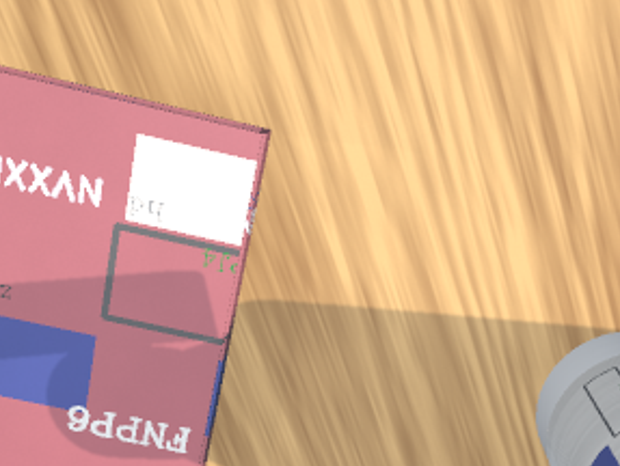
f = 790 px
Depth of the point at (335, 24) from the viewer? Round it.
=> about 0.20 metres
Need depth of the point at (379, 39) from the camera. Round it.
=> about 0.20 metres
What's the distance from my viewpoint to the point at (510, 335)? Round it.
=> about 0.22 metres
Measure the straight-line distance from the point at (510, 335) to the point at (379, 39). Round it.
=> about 0.09 metres
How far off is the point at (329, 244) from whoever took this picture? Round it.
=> about 0.22 metres
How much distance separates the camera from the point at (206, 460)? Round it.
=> about 0.23 metres
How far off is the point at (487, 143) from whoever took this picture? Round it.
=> about 0.21 metres
